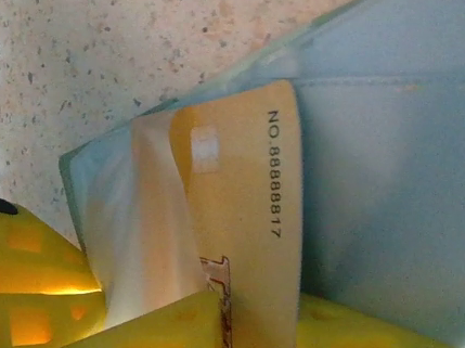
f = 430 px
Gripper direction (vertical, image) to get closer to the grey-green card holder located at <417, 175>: up.
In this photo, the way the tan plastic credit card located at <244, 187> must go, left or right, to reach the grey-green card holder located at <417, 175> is right.
